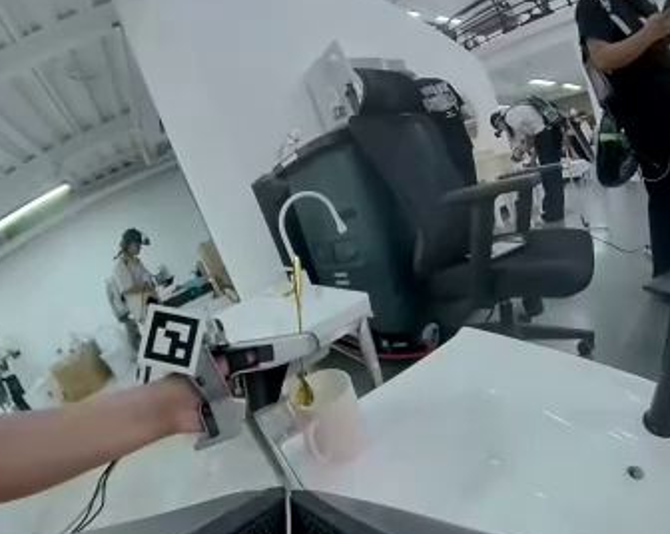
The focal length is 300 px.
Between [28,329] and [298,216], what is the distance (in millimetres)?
4243

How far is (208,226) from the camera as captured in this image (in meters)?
1.43

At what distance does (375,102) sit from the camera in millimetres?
1025

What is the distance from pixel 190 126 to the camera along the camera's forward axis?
135.4 cm

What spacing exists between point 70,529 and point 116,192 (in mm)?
3910

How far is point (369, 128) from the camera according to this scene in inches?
39.32

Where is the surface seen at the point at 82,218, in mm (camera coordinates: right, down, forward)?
(-3282, -831, 3263)

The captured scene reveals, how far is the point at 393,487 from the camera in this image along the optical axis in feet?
0.94

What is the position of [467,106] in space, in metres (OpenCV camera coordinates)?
(1.548, -1.901, 3.398)

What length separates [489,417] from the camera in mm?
343

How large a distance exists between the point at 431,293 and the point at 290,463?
0.81 metres

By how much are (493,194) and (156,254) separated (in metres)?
4.18

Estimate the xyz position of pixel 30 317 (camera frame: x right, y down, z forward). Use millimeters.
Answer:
(-4080, 451, 2839)

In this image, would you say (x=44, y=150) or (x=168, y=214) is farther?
(x=168, y=214)

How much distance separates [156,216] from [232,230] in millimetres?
3077

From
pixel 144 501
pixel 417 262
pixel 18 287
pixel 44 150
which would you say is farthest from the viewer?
pixel 18 287

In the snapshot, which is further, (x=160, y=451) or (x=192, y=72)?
(x=160, y=451)

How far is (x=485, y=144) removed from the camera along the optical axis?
355.4 cm

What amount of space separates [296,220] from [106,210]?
11.030 ft

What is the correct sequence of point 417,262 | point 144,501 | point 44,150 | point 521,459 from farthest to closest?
1. point 44,150
2. point 144,501
3. point 417,262
4. point 521,459

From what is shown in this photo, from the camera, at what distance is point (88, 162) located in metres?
2.89

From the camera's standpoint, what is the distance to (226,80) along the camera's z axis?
6.749 ft

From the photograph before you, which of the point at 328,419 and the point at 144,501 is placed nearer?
the point at 328,419
